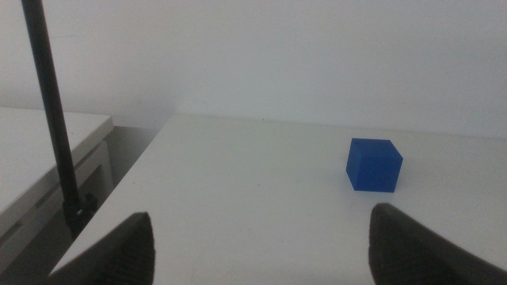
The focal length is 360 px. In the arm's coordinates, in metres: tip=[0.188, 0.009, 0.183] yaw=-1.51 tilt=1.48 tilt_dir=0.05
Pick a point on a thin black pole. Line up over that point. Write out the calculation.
Thin black pole: at (54, 119)
Going straight down, the gripper lands: below the picture
Gap right in the picture ≈ -0.240 m
Gap up in the picture ≈ 0.316 m
Picture right, in the arm's axes = (cos(yaw), sin(yaw)) = (cos(-1.51), sin(-1.51)) = (0.061, -0.998)
Picture up, in the arm's axes = (-sin(yaw), cos(yaw)) = (0.998, 0.061)
Move = gap right × picture right + gap up × picture up = -0.240 × (0.061, -0.998) + 0.316 × (0.998, 0.061) = (0.301, 0.259) m
Goal = tip + move = (0.188, 0.009) + (0.301, 0.259) = (0.489, 0.268) m
Length of the move = √(0.301² + 0.259²) = 0.397 m
Lined up before the move (within 0.02 m)? 0.397 ≥ 0.02, so no
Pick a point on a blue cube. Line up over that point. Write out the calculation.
Blue cube: at (373, 165)
Going straight down, the gripper lands: below the picture
Gap right in the picture ≈ 0.154 m
Gap up in the picture ≈ 0.293 m
Picture right, in the arm's axes = (cos(yaw), sin(yaw)) = (cos(-1.51), sin(-1.51)) = (0.061, -0.998)
Picture up, in the arm's axes = (-sin(yaw), cos(yaw)) = (0.998, 0.061)
Move = gap right × picture right + gap up × picture up = 0.154 × (0.061, -0.998) + 0.293 × (0.998, 0.061) = (0.302, -0.136) m
Goal = tip + move = (0.188, 0.009) + (0.302, -0.136) = (0.490, -0.127) m
Length of the move = √(0.302² + (-0.136)²) = 0.331 m
Lined up before the move (within 0.02 m)? 0.331 ≥ 0.02, so no
